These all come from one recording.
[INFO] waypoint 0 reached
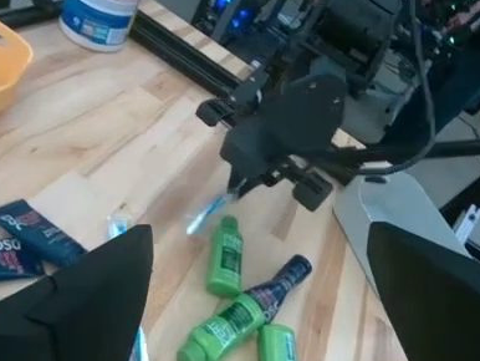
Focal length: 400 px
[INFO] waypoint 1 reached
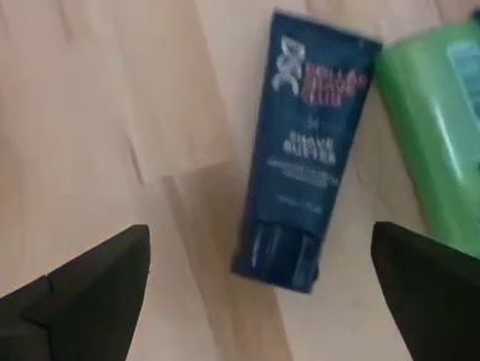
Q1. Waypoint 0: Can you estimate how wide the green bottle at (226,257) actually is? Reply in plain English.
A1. Just about 3.6 cm.

